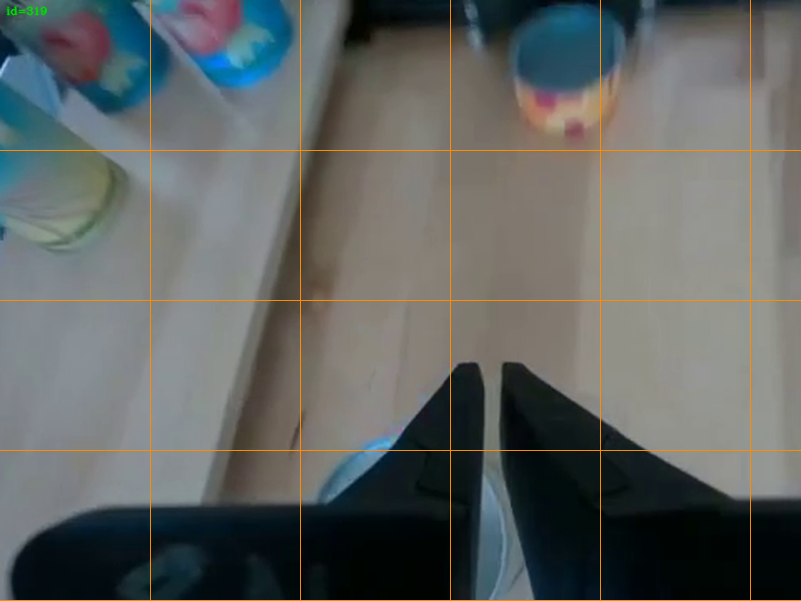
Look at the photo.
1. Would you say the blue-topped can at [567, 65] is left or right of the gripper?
Right
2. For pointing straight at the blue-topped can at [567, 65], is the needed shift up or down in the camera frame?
Up
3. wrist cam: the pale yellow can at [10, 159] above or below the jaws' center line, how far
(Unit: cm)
2.6 centimeters up
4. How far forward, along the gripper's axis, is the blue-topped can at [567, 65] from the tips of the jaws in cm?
24.2 centimeters
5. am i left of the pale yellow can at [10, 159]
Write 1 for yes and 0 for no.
0
